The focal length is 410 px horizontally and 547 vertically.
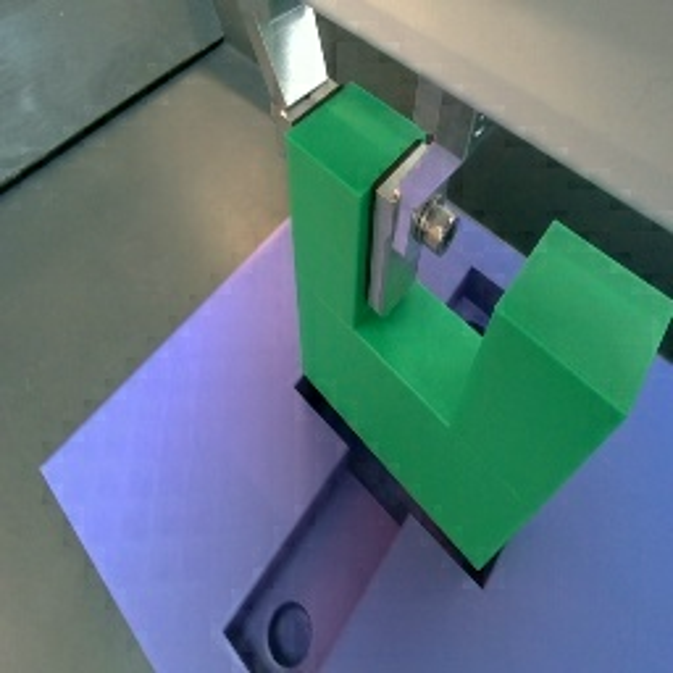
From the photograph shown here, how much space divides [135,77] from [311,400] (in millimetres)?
319

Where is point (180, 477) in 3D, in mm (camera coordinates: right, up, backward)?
(-65, -46, -179)

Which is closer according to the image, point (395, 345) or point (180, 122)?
point (395, 345)

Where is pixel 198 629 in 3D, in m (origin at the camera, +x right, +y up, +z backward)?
(-0.050, -0.084, -0.154)

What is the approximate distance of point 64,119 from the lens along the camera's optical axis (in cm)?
35.1

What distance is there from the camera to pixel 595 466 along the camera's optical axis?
181mm

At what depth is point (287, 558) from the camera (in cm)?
18.3

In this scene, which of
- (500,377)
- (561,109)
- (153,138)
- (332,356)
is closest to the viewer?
(561,109)

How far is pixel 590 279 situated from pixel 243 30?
396 millimetres

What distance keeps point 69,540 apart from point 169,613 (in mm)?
100

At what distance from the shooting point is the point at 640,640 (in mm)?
152

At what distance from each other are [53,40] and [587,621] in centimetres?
46.9

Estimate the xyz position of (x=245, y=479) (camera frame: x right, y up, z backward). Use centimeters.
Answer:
(-3.6, -4.7, -17.9)

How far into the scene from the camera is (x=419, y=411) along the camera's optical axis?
14.1 cm

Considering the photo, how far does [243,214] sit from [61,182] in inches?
6.21

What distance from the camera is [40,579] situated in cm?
21.0

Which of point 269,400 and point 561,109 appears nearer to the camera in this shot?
point 561,109

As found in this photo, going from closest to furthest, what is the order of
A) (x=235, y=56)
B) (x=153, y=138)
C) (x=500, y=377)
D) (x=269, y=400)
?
1. (x=500, y=377)
2. (x=269, y=400)
3. (x=153, y=138)
4. (x=235, y=56)

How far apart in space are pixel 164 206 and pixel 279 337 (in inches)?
6.91

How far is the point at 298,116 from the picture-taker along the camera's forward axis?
0.13 m

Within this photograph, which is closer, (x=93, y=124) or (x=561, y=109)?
(x=561, y=109)

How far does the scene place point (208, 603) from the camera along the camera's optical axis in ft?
0.52

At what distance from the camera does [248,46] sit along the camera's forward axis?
0.40 m
